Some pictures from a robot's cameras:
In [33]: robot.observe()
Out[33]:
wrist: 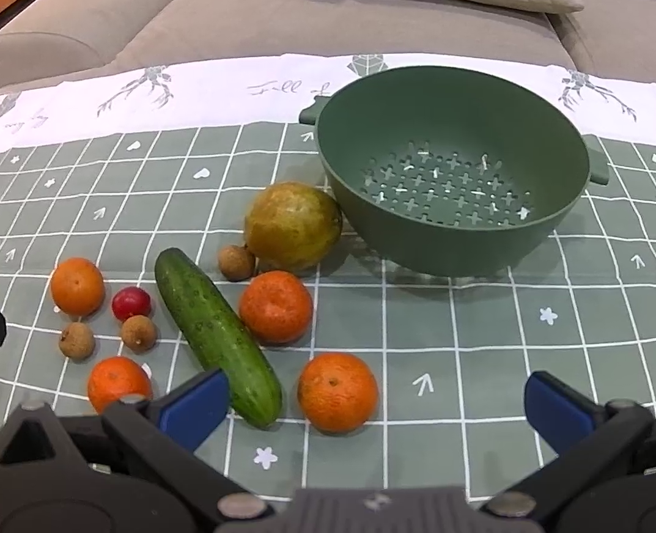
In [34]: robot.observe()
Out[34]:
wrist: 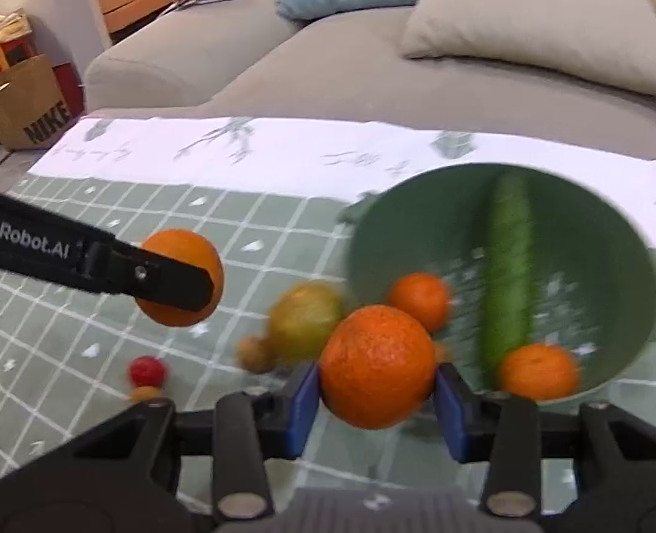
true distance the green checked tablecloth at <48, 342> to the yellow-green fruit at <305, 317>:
278 millimeters
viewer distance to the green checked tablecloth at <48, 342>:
377 millimeters
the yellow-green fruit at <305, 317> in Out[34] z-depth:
279 millimeters
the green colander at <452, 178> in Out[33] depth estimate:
394 millimeters
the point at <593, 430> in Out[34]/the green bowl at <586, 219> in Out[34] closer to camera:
the point at <593, 430> in Out[34]
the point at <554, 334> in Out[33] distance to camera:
294 millimeters
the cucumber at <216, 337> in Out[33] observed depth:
275 millimeters
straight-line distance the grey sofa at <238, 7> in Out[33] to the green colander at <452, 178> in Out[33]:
525 millimeters
